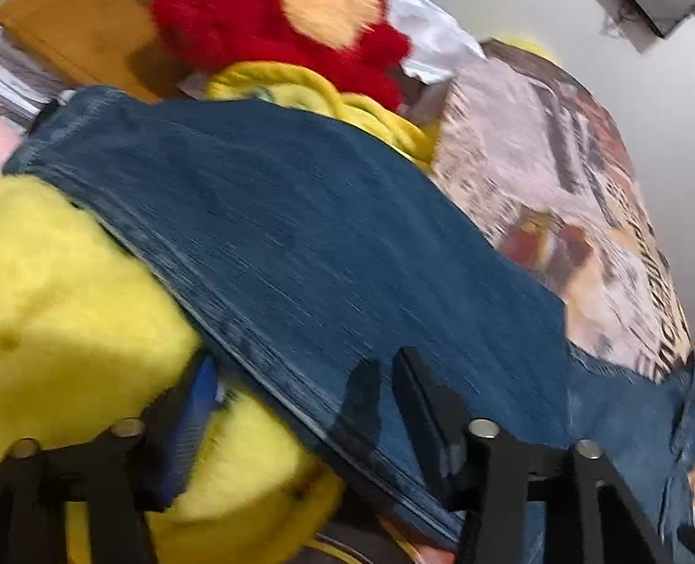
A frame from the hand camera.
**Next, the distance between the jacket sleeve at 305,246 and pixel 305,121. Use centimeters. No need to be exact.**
They're about 8 cm apart.

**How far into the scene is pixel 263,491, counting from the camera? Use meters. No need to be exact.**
0.11 m, roughly.

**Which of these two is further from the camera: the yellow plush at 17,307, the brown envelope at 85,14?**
The brown envelope is farther.

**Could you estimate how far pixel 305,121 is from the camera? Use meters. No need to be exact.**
I'd say 0.19 m.

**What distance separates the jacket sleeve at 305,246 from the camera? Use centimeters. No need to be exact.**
Looks like 14 cm.

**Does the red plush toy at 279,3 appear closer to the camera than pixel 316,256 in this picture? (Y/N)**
N

